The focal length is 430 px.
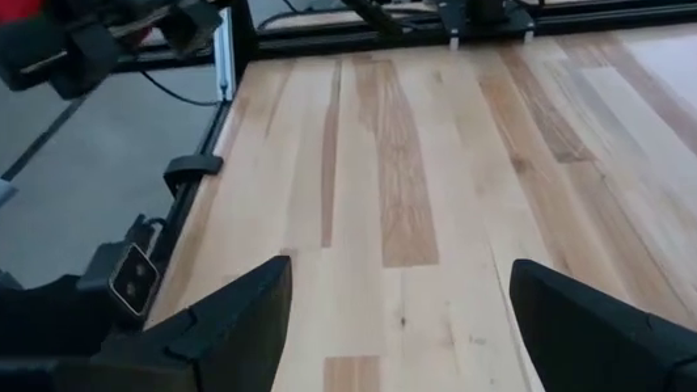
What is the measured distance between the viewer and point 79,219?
5.851 feet

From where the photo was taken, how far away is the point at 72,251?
5.410ft

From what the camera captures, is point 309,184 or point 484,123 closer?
point 309,184

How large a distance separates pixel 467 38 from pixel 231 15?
33.5 centimetres

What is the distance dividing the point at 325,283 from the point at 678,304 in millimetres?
256

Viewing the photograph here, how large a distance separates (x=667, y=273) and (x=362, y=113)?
34.3 centimetres

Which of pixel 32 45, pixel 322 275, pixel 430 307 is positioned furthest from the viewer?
pixel 322 275

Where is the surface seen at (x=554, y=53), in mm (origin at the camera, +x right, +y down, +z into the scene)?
(285, -197, 580)

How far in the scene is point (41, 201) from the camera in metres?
1.906

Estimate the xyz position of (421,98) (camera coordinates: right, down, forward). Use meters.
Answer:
(0.090, -0.120, 0.528)

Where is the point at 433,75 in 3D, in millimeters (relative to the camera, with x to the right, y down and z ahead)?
(113, -161, 569)

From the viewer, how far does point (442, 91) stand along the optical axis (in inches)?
21.09

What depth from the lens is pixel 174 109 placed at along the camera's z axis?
237.9 centimetres

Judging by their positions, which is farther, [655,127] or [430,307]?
[655,127]

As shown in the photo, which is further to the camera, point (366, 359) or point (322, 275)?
point (322, 275)

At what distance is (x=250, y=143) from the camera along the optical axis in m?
0.496

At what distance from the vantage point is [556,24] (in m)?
0.614

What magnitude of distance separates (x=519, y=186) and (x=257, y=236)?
0.806 feet

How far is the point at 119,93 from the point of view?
2.605 m

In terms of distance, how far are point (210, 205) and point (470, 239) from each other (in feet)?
0.818

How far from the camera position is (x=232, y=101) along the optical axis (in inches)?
22.54

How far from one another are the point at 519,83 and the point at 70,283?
72.3 cm

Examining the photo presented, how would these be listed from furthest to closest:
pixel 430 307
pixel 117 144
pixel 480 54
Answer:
1. pixel 117 144
2. pixel 480 54
3. pixel 430 307
